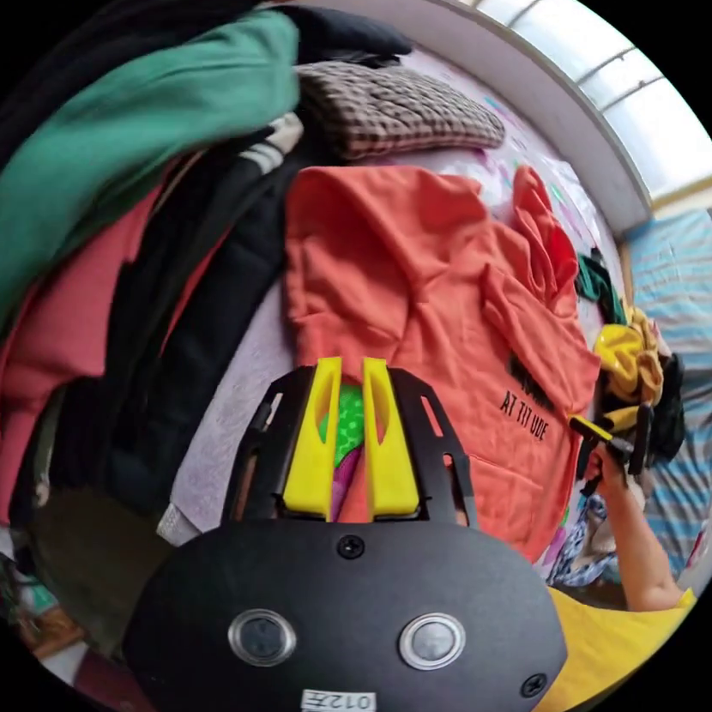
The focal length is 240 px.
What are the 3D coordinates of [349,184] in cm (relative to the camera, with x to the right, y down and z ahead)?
(-0.5, -18.0, 21.8)

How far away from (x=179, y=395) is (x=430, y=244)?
333 millimetres

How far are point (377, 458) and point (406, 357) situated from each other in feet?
0.678

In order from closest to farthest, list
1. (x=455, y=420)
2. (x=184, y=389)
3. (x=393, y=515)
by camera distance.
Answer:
(x=393, y=515), (x=184, y=389), (x=455, y=420)

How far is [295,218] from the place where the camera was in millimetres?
236

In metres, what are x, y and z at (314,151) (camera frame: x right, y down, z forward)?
(-0.050, -0.266, 0.245)

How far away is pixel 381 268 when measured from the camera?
0.864 ft

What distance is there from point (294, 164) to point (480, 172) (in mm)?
439

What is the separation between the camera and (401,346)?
27.3 cm

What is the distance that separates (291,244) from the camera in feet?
0.781

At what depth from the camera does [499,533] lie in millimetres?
296

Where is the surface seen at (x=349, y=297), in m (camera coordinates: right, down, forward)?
(-0.006, -0.060, 0.240)

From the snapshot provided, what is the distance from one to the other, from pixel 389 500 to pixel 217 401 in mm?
207

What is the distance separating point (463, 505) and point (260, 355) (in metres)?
0.215

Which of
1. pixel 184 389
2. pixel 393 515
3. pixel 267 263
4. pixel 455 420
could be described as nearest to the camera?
pixel 393 515

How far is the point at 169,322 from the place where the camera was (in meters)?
0.171

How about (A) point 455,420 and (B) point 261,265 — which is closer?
(B) point 261,265

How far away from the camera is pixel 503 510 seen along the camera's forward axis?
0.991 ft

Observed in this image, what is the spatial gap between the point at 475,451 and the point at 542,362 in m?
0.206

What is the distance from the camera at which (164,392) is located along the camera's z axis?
0.178m

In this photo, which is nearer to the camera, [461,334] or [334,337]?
[334,337]

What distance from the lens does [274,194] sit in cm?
22.5

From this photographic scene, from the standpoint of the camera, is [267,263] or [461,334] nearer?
[267,263]
